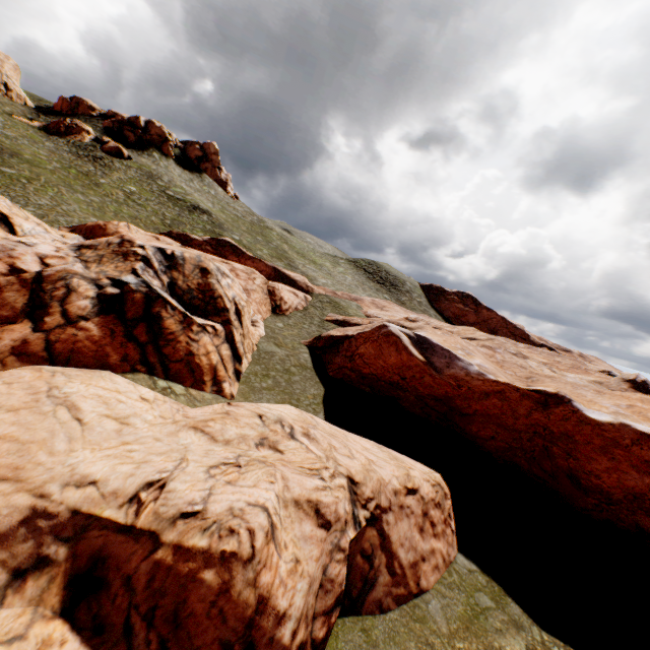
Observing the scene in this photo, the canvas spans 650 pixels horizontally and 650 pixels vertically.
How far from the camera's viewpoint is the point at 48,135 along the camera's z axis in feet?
152

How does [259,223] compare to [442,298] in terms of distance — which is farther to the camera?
[442,298]

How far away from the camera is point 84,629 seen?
6.53m

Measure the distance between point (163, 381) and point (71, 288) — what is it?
5.33 m

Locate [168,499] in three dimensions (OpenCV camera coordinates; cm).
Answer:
(-400, 444, 828)

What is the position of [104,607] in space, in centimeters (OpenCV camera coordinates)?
(-463, 593, 681)

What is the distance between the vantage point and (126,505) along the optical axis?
7980 mm

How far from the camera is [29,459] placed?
8562 mm

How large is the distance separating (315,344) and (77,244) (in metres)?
17.1

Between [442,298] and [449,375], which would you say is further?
[442,298]

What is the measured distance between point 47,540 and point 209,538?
347cm

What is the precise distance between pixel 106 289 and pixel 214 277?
20.7 feet

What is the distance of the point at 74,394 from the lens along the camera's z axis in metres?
10.7

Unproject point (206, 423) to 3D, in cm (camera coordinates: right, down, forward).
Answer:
(-437, 362, 1199)

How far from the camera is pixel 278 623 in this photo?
7.51 m

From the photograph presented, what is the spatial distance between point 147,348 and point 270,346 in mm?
10952

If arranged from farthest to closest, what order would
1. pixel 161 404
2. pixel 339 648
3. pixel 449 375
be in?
pixel 449 375, pixel 161 404, pixel 339 648

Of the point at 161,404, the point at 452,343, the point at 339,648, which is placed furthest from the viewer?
the point at 452,343

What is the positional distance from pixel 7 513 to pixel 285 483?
6600 mm

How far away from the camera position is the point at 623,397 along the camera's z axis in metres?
22.8

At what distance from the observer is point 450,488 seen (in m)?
18.6

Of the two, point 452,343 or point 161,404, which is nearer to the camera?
point 161,404

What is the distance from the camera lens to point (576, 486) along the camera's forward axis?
20.2 meters
